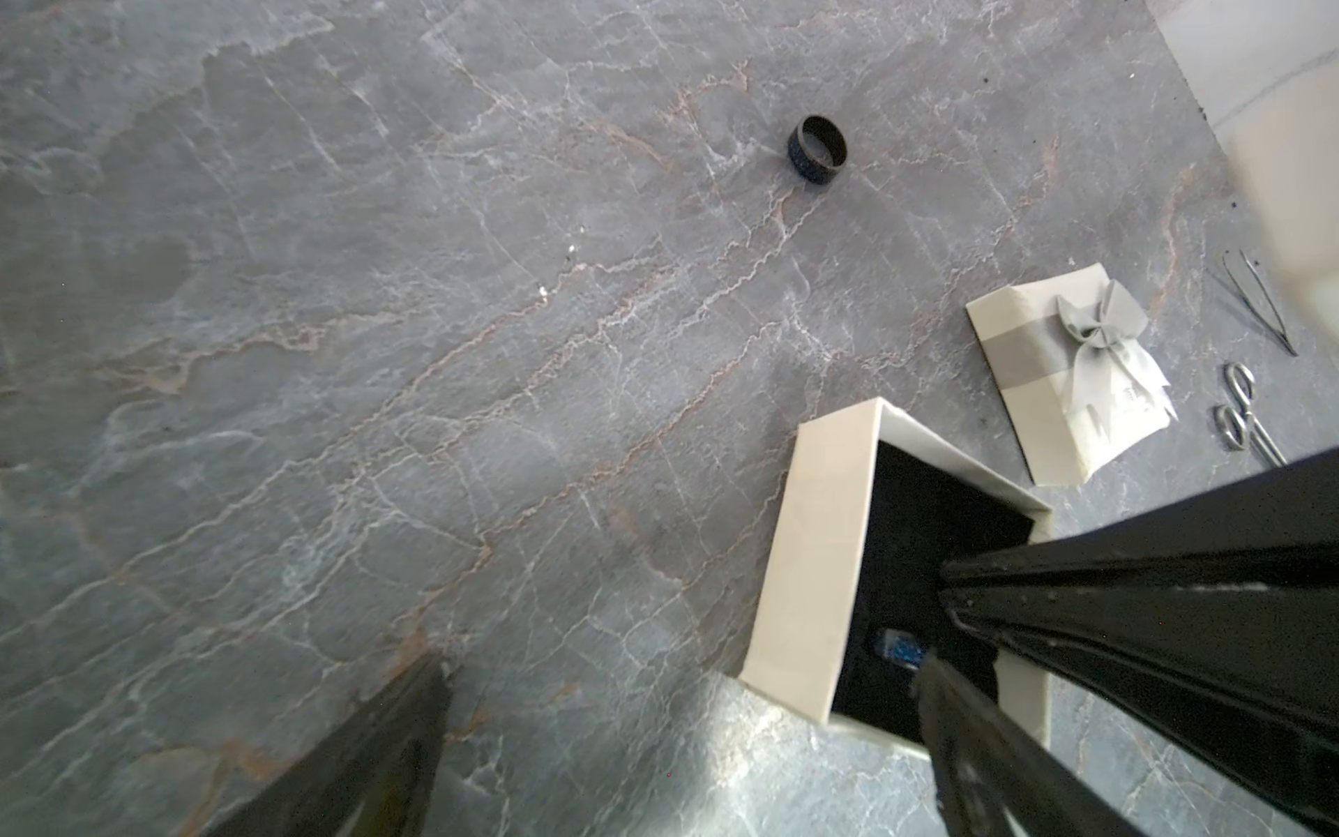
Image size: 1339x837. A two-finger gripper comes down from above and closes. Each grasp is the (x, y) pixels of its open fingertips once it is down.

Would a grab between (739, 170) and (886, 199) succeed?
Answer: No

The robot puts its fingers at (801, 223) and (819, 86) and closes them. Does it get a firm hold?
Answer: Yes

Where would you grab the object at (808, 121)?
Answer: [[773, 105], [855, 199]]

